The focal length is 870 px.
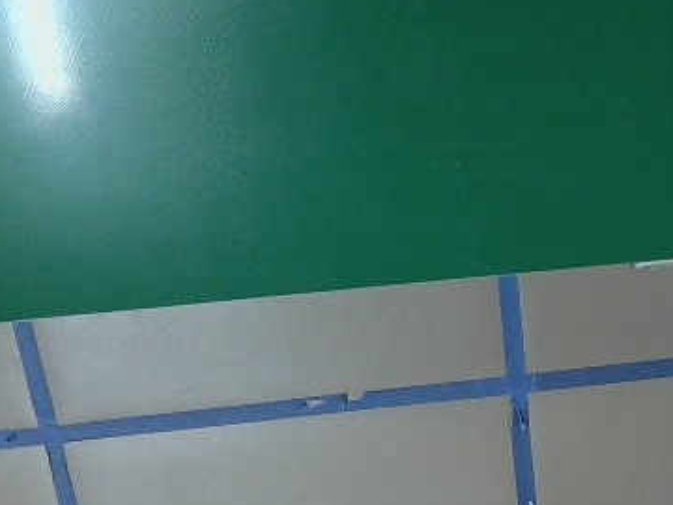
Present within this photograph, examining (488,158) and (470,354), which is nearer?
(488,158)

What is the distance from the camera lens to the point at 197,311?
449 millimetres

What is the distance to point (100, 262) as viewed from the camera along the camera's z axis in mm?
373

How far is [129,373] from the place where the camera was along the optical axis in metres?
0.46

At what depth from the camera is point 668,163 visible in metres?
0.33

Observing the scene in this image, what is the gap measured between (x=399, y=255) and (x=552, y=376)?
129 millimetres

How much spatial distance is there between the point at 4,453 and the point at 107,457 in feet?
0.18

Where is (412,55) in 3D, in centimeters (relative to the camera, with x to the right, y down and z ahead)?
(3.0, -7.6, 34.1)

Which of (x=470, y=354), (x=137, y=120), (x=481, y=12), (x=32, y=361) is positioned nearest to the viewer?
(x=481, y=12)

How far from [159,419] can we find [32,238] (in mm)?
132

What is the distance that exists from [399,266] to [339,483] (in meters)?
0.16

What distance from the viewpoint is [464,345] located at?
433mm

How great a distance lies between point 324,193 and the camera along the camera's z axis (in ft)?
1.17

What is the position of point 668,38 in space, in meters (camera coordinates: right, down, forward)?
(0.127, -0.082, 0.326)

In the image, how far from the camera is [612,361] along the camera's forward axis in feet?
1.40

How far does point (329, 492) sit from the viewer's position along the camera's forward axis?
1.510 feet

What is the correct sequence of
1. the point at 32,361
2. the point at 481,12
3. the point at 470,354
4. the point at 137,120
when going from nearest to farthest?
1. the point at 481,12
2. the point at 137,120
3. the point at 470,354
4. the point at 32,361

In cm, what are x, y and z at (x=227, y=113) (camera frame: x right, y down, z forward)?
(-4.2, -5.5, 35.6)

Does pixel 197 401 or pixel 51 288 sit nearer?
pixel 51 288

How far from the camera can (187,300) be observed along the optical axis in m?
0.37

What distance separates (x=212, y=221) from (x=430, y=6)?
12.2cm

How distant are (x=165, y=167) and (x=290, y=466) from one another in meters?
0.18

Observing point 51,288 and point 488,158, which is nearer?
point 488,158
